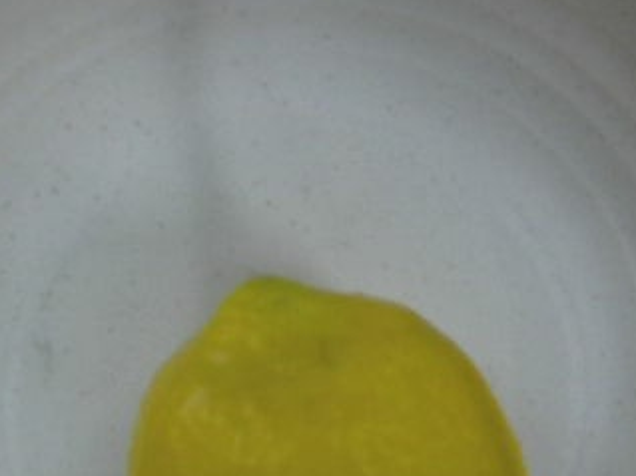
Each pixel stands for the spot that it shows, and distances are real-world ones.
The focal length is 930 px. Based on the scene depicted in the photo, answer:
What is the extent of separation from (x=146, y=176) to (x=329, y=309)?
0.177ft

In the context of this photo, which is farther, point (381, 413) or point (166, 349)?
point (166, 349)

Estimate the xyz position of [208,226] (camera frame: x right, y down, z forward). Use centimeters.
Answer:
(-2.1, -0.2, 17.9)

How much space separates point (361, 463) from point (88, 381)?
0.235 ft

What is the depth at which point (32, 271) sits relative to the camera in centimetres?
17.5

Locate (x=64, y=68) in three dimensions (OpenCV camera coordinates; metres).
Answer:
(-0.046, -0.031, 0.167)

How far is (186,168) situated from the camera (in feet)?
0.580

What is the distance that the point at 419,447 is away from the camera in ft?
0.431

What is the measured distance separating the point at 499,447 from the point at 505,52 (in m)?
0.075

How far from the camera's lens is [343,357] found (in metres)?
0.134

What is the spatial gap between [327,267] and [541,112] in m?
0.050

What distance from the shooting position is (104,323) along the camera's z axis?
17.8 cm

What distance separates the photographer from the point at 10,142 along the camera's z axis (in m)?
0.169

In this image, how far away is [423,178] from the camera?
18.3 cm

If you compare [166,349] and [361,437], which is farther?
[166,349]

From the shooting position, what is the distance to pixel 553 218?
18.5 cm

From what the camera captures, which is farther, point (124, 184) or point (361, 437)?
point (124, 184)

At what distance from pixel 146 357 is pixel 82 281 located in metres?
0.020

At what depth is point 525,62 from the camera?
7.00 inches

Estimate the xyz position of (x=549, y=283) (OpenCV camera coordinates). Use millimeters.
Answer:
(45, 9, 188)
